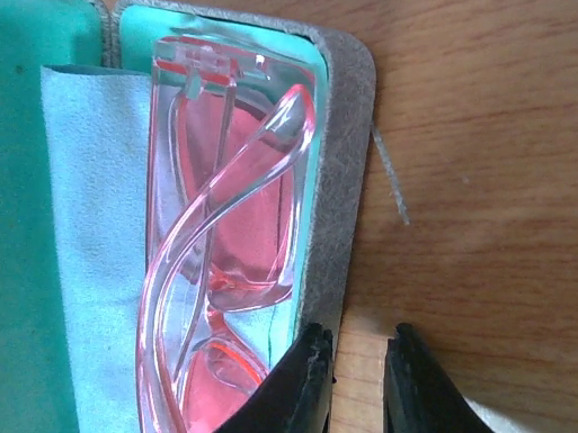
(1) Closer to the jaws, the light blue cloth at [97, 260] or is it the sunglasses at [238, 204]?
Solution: the sunglasses
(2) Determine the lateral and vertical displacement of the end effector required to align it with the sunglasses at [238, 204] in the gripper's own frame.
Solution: 2.6 cm to the left / 2.8 cm up
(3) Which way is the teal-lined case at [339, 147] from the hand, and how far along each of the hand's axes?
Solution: 0.4 cm to the left / 4.3 cm up / 0.4 cm forward
